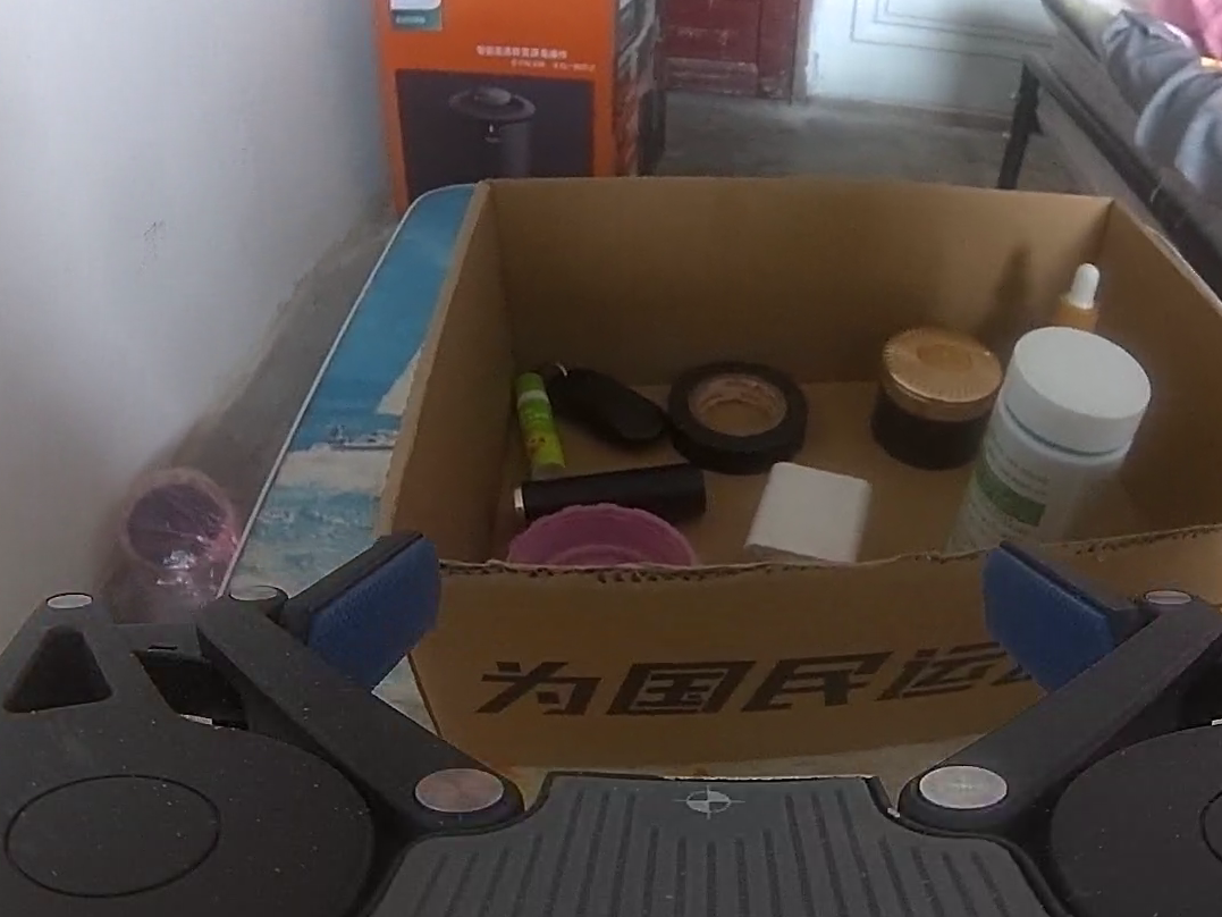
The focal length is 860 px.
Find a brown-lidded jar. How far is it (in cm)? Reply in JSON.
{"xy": [936, 397], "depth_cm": 35.8}
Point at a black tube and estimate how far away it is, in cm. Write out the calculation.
Position in the image: (612, 493)
Opposite edges: (516, 493), (707, 493)
Size in pixels = 707 - 516 = 191 px
Physical size ≈ 7.5 cm
Depth = focal length · physical size / size in pixels = 860 · 7.5 / 191 = 33.8 cm
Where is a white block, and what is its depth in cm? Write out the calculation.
Position in the image: (812, 510)
Opposite edges: (756, 507), (864, 531)
Size in pixels = √((864 - 756)² + (531 - 507)²) = 111 px
Physical size ≈ 4.2 cm
Depth = focal length · physical size / size in pixels = 860 · 4.2 / 111 = 32.5 cm
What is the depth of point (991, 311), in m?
0.412
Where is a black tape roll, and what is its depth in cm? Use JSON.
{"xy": [738, 414], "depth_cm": 38.6}
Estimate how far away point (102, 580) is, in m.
0.769
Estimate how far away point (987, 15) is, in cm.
190.8
